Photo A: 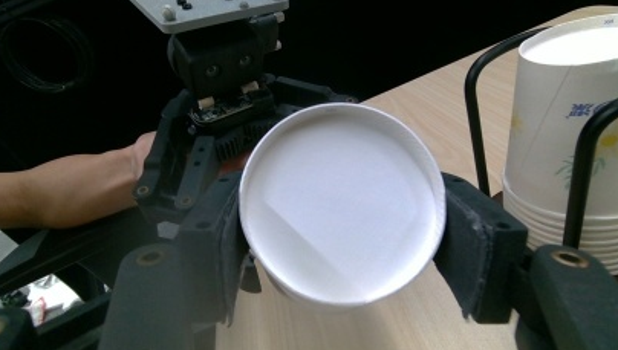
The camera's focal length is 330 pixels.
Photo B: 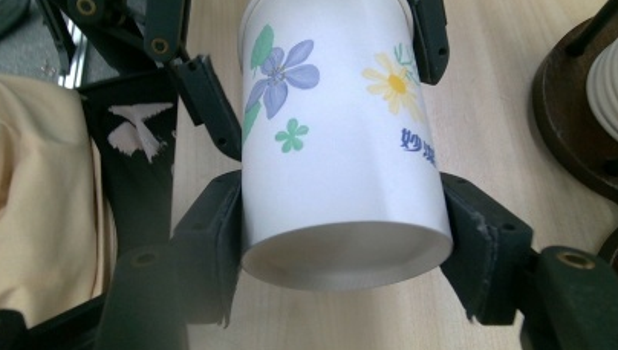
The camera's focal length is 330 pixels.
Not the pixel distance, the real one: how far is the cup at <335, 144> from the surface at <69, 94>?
Roughly 33.8 centimeters in a straight line.
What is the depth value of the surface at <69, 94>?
I'd estimate 30.4 centimeters.
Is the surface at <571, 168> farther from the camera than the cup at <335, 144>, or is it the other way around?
That would be the surface at <571, 168>.
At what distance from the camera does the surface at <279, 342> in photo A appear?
Roughly 23.7 centimeters from the viewpoint.
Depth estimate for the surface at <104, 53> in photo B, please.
Around 42.3 centimeters.
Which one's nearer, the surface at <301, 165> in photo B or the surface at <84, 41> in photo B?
Going with the surface at <301, 165> in photo B.
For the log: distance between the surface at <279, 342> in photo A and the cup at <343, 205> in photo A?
roughly 19.1 centimeters
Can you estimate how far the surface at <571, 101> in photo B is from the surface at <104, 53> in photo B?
Close to 48.6 centimeters.
